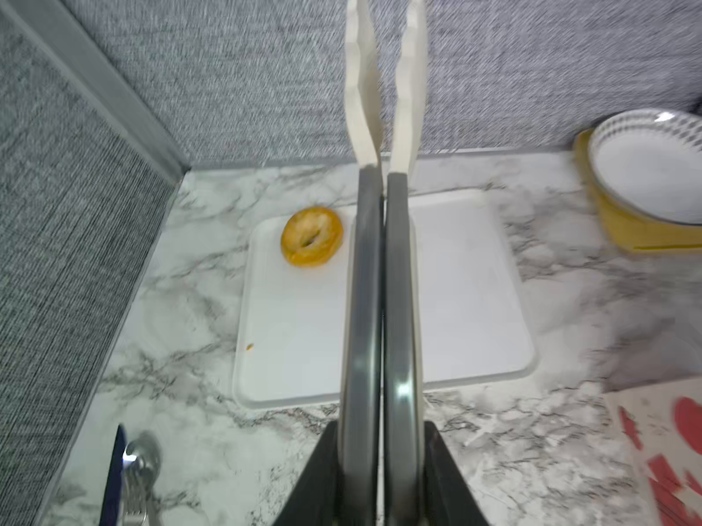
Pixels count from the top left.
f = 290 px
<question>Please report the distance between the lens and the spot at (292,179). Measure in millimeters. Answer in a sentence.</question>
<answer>The spot at (292,179) appears at a camera distance of 506 mm.</answer>
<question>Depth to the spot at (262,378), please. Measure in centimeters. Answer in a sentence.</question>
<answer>The distance from the camera to the spot at (262,378) is 37.2 cm.</answer>
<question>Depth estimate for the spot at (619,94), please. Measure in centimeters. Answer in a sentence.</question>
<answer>In this image, the depth of the spot at (619,94) is roughly 39.7 cm.</answer>
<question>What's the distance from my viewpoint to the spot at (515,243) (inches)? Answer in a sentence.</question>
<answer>The spot at (515,243) is at a depth of 15.2 in.</answer>
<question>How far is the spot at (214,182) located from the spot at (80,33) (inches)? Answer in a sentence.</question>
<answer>The straight-line distance between the spot at (214,182) and the spot at (80,33) is 9.2 in.</answer>
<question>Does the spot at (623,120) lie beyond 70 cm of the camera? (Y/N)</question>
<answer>N</answer>
